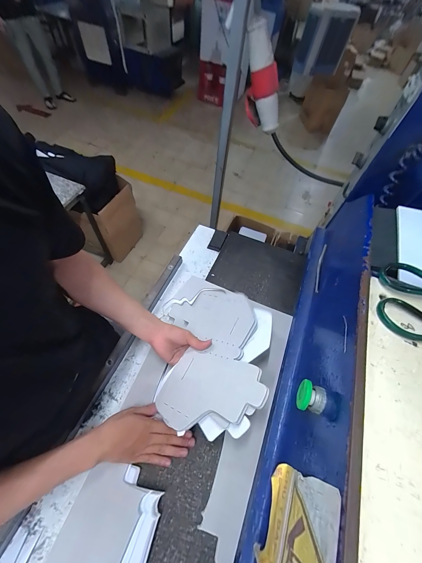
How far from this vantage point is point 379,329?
0.959 feet

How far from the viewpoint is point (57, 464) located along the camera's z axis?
1.137 feet

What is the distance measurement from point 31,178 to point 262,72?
619 millimetres

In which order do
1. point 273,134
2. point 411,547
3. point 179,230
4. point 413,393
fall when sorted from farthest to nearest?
point 179,230, point 273,134, point 413,393, point 411,547

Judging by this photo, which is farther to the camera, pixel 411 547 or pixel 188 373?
pixel 188 373

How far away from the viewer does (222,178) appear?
0.840 metres

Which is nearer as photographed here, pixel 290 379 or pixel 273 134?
pixel 290 379

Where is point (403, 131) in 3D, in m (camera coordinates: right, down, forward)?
(0.374, -0.292, 0.446)

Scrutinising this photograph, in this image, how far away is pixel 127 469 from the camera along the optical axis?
0.425m

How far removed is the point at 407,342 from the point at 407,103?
454mm

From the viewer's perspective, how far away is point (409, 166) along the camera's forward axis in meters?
0.454

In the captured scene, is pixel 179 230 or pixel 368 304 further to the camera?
pixel 179 230

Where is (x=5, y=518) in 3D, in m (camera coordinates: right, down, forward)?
(-0.264, 0.304, 0.294)

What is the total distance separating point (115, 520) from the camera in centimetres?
38.1

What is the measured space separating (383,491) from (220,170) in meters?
0.858

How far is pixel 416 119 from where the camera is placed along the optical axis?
0.428 meters

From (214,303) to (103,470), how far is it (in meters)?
0.408

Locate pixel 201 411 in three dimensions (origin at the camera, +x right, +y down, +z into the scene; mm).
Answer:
(-18, 235, 413)

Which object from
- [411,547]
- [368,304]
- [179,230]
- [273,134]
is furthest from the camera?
[179,230]

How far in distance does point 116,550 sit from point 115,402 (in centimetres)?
22.5

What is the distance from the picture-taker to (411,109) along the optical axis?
41.4cm

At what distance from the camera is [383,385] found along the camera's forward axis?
10.10 inches

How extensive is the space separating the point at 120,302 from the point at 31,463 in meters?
0.270
